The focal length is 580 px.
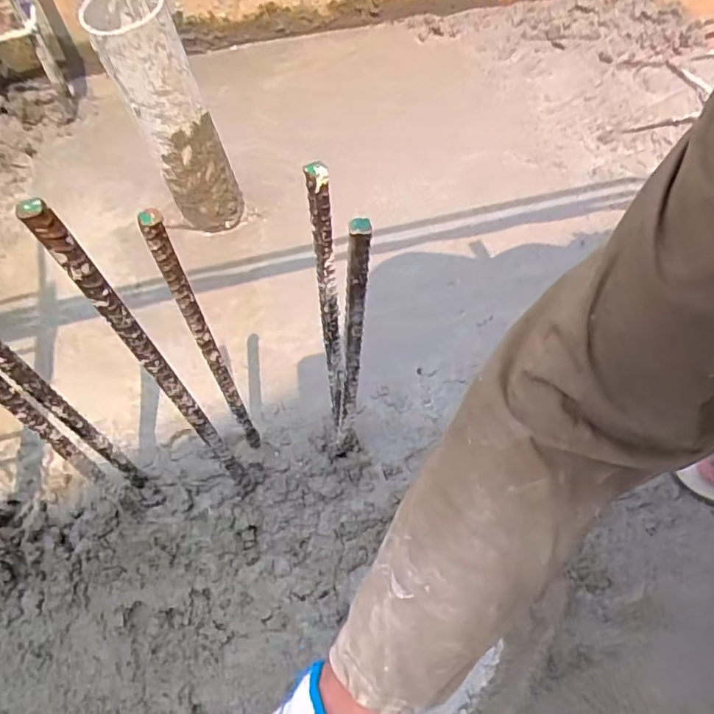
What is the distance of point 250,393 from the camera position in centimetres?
60.8

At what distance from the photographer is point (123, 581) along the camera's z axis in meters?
0.512

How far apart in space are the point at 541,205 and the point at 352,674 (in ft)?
2.013

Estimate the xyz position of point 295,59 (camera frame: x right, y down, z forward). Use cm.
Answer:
(-9.5, -46.1, 90.3)

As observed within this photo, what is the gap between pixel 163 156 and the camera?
0.610 m

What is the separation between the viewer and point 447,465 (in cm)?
31.0

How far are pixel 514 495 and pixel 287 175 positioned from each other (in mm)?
609

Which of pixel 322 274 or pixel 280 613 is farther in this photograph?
pixel 280 613

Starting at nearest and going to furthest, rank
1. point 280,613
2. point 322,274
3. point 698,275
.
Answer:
1. point 698,275
2. point 322,274
3. point 280,613

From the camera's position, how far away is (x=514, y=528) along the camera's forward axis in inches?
11.66

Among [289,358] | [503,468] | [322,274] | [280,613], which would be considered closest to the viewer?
[503,468]

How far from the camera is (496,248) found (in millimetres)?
710

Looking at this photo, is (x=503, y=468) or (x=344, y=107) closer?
(x=503, y=468)

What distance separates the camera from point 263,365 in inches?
25.02

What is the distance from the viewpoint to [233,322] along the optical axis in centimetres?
66.0

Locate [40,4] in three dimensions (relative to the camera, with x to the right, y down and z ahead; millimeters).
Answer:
(-438, -487, 805)

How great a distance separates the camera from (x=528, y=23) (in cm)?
98.8

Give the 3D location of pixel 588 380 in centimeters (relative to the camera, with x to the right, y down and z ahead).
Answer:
(11.2, 1.2, 28.1)

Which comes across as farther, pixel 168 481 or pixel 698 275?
pixel 168 481

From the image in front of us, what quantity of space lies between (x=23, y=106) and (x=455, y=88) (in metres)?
0.630

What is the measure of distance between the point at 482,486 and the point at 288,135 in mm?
678

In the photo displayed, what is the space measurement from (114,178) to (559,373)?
69.5 cm

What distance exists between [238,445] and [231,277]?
231 millimetres
